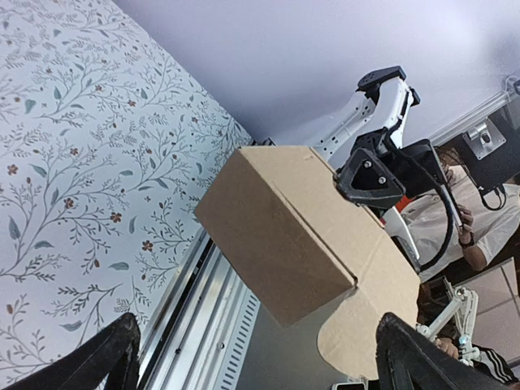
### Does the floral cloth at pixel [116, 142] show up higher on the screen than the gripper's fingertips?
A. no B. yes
B

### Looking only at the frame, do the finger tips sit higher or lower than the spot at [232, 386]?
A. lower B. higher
B

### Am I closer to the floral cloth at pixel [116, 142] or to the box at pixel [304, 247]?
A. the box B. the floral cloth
A

